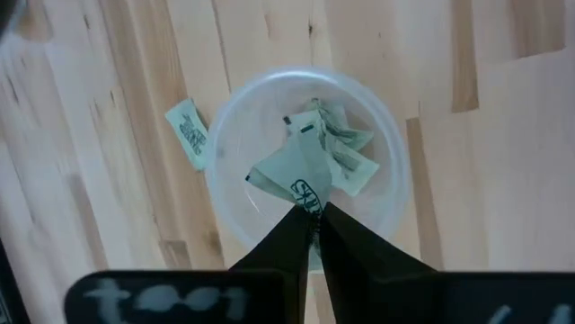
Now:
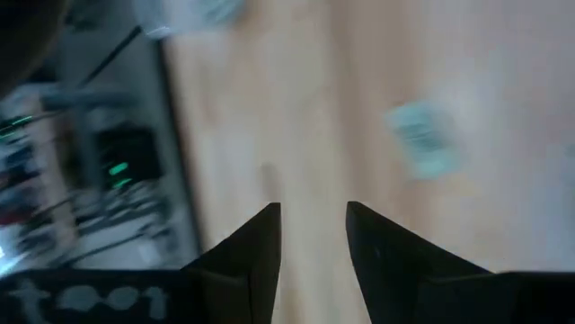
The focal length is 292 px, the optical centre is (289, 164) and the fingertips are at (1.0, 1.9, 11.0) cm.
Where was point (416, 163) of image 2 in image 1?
[193, 157]
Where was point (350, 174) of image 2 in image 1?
[147, 176]
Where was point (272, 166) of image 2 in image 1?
[79, 176]
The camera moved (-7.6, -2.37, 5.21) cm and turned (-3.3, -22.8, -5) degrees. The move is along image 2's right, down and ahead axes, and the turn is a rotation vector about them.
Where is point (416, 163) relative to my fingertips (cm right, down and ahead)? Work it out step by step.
Same point in image 1: (193, 157)
Lens distortion: small
Corrected for the turn = (193, 157) rotated by (3.3, 22.8, 5) degrees = (314, 138)
Shift in x = 314 - 416 = -102 px
Pixels from centre = 314 - 289 = 25 px
Depth = (focal length * move right - pixels from centre * move ahead) / shift = (292 * (-7.6) - 25 * 5.21) / (-102) = (-2219.2 - 130.25) / (-102) = -2349.45 / (-102) = 23.0 cm
Right of the camera = (x - centre x) * depth / focal length = (416 - 289) * 23.0 / 292 = 10.0 cm
Down from the camera = (y - centre y) * depth / focal length = (163 - 164) * 23.0 / 292 = -0.1 cm
Offset = (right, down, depth) - fingertips = (10.0, -0.1, 23.0) - (1.0, 1.9, 11.0) = (9.0, -2.0, 12.0) cm
Is that point where the fingertips would close? no
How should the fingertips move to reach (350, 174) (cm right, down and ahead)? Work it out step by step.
Same point in image 1: (147, 176)
Lens distortion: small
Corrected for the turn = (147, 176) rotated by (3.3, 22.8, 5) degrees = (273, 152)
Shift in x = 273 - 350 = -77 px
Pixels from centre = 273 - 289 = -16 px
Depth = (focal length * move right - pixels from centre * move ahead) / shift = (292 * (-7.6) - (-16) * 5.21) / (-77) = (-2219.2 - (-83.36)) / (-77) = -2135.84 / (-77) = 27.7 cm
Right of the camera = (x - centre x) * depth / focal length = (350 - 289) * 27.7 / 292 = 5.8 cm
Down from the camera = (y - centre y) * depth / focal length = (174 - 164) * 27.7 / 292 = 0.9 cm
Offset = (right, down, depth) - fingertips = (5.8, 0.9, 27.7) - (1.0, 1.9, 11.0) = (4.8, -1.0, 16.7) cm
Is that point where the fingertips would close? no
